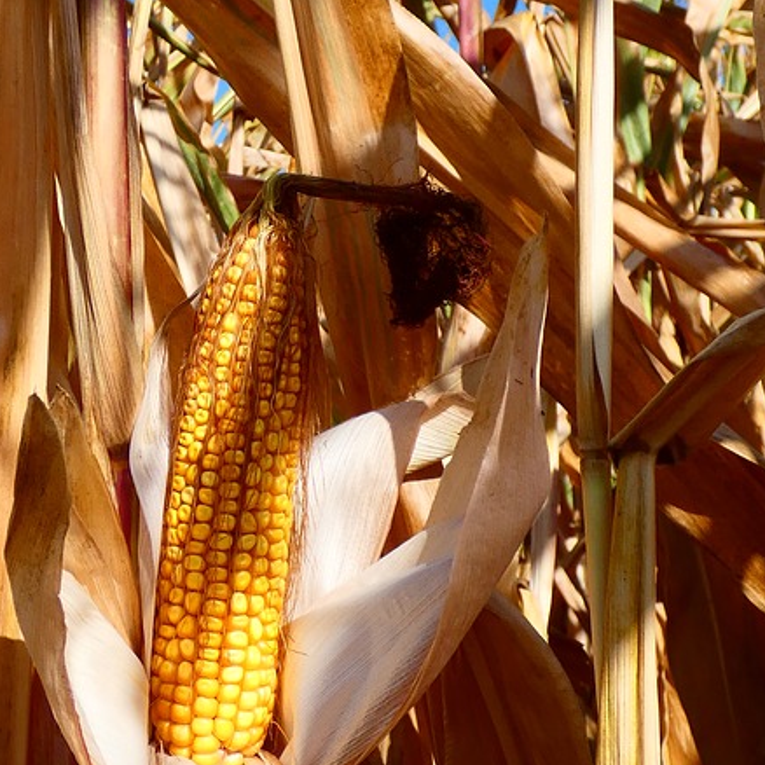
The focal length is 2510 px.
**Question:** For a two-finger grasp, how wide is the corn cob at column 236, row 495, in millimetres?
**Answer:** 40 mm

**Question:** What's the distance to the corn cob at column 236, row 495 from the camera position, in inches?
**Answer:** 31.0 in

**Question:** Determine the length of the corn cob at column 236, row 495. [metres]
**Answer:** 0.177 m

